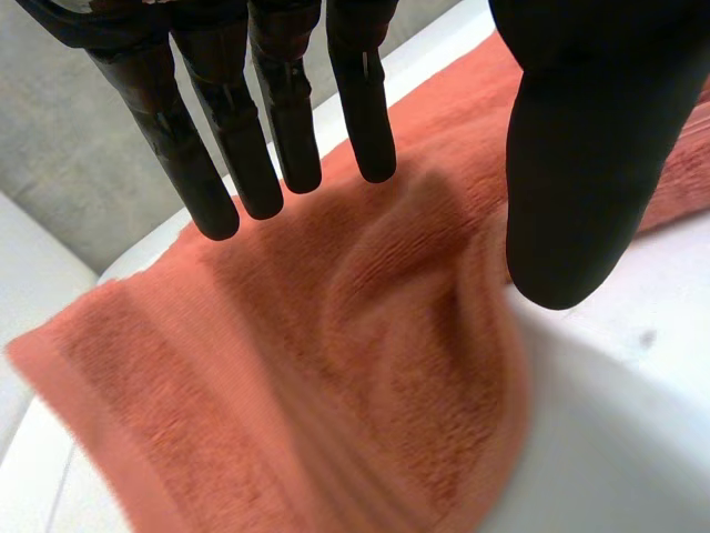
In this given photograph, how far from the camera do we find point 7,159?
0.54 metres

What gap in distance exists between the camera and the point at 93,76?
539 millimetres

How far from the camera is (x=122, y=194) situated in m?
0.60

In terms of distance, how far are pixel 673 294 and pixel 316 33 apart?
1.966ft

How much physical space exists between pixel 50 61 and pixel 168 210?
0.22 meters

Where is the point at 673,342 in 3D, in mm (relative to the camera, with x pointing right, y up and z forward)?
(91, -21, 123)

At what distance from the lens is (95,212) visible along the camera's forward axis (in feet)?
1.96

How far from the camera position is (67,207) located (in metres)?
0.58

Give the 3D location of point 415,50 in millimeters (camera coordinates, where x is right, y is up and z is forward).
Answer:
(76, 282, 555)

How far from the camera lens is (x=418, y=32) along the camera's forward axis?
64.7 cm

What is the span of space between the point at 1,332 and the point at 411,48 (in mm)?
564

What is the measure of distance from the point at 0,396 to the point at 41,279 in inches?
7.61

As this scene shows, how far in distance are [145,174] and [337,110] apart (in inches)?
11.19

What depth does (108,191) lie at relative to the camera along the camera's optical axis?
593 millimetres

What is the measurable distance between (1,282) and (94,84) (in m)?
0.27

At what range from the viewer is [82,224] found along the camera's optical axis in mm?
597

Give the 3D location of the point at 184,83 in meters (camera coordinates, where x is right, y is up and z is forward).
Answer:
(-0.227, 0.247, 0.573)

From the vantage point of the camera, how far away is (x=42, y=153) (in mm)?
552
